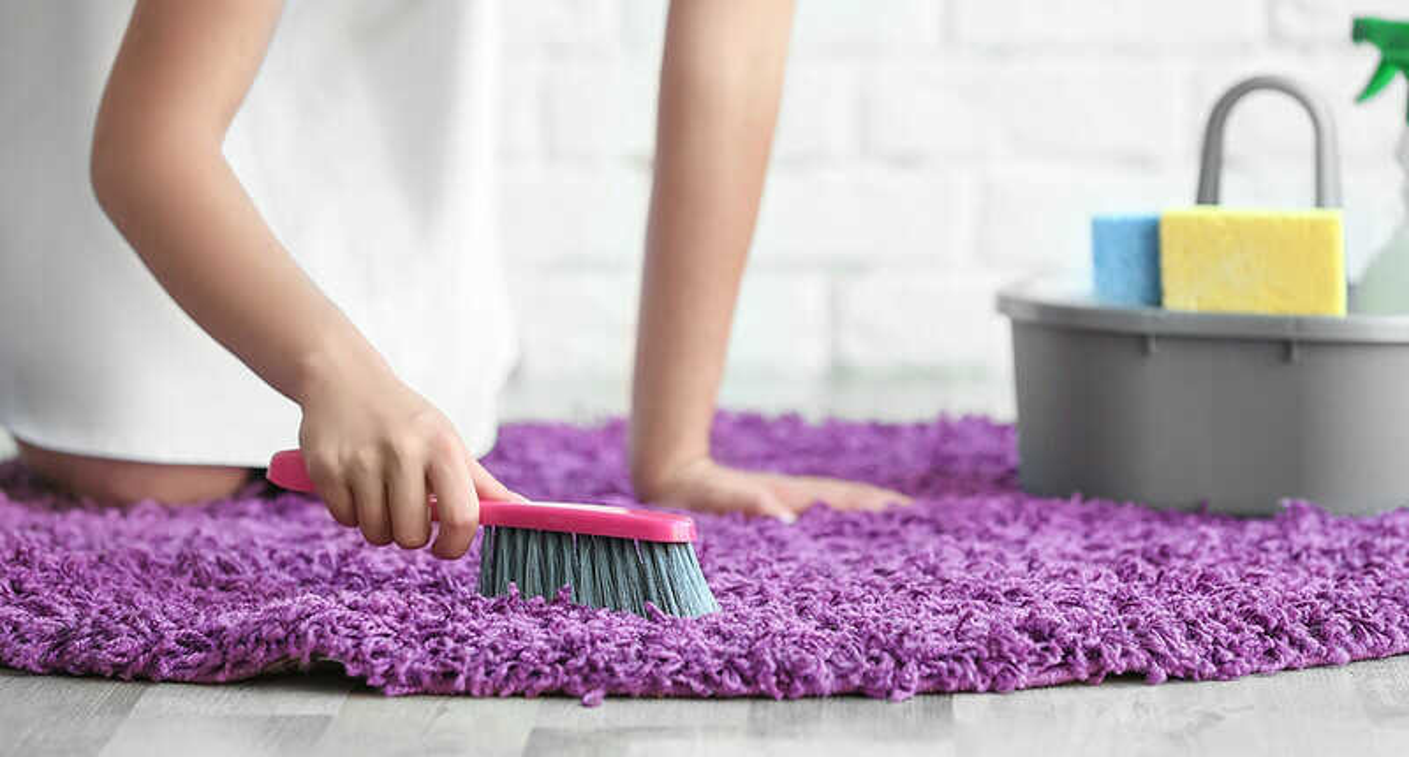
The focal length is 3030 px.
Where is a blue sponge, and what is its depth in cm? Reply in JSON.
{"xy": [1126, 259], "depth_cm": 217.1}
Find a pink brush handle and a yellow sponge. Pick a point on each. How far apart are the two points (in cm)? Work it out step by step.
Pink brush handle: pixel (532, 509), depth ≈ 172.7 cm
Yellow sponge: pixel (1253, 261), depth ≈ 209.8 cm
Offset in the image plane ≈ 50.3 cm
Depth offset = 209.8 − 172.7 = 37.1 cm
Straight-line distance = √(offset in the image plane² + depth offset²) = √(50.3² + 37.1²) = 62.5 cm
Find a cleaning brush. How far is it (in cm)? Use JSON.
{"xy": [573, 551], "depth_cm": 175.8}
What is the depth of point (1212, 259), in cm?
211.2
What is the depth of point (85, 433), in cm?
223.4
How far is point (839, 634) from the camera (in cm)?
171.8
